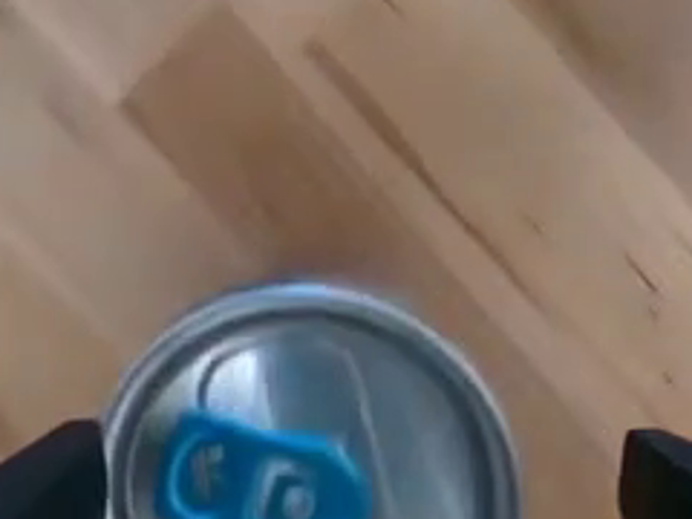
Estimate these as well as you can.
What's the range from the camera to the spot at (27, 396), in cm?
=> Roughly 23.6 cm.
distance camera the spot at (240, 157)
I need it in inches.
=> About 9.2 in.
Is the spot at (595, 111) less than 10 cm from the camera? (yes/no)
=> no
